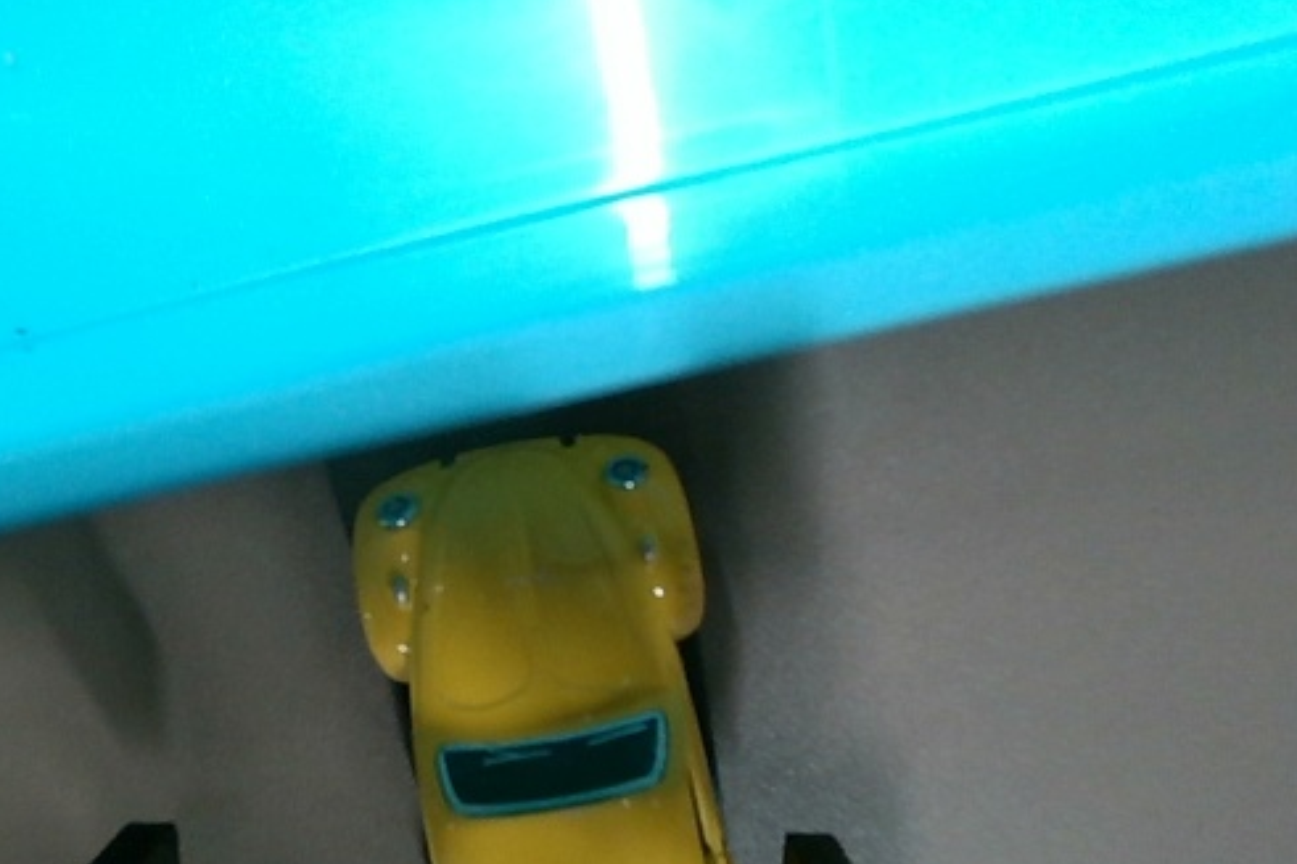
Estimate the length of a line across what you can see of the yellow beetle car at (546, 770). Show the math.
Actual size ≈ 4.0 cm
Endpoints: (421, 787), (704, 750)
Size in the image = √((704 - 421)² + (787 - 750)²) = 285 px
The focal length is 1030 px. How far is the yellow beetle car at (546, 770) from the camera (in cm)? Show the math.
Distance from the camera = focal length × actual size / size in the image = 1030 × 4.0 / 285 = 14.5 cm
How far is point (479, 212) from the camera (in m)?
0.147
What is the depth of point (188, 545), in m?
0.160
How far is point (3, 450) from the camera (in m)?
0.155
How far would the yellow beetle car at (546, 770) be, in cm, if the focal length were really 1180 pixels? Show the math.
Distance from the camera = focal length × actual size / size in the image = 1180 × 4.0 / 285 = 16.6 cm
